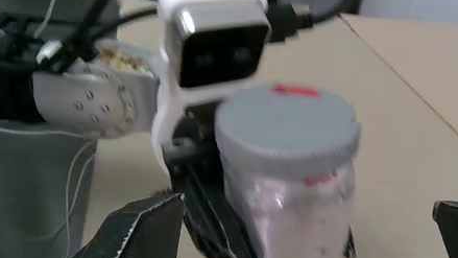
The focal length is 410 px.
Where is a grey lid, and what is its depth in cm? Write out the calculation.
Pixel: (275, 130)
Edges: (215, 122), (358, 141)
Span in pixels = sqrt((358 - 215)**2 + (141 - 122)**2) = 144 px
Real span ~ 5.0 cm
Depth = focal length * real span / span in pixels = 410 * 5.0 / 144 = 14.2 cm
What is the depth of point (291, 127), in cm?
14.3
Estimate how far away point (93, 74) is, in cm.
26.3
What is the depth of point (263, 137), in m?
0.14
